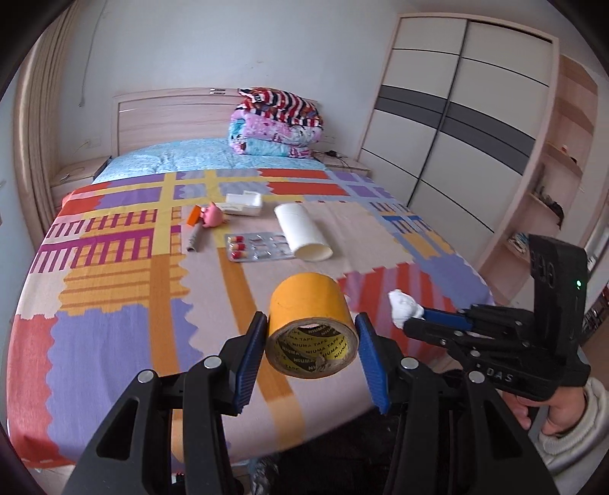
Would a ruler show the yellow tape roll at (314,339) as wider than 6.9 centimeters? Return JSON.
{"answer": false}
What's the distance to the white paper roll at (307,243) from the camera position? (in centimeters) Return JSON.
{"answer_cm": 28.9}
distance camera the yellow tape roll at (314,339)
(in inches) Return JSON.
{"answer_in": 5.0}
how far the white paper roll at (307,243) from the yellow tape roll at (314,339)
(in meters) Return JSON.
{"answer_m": 0.174}
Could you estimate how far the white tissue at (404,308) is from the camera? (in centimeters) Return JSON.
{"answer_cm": 18.5}
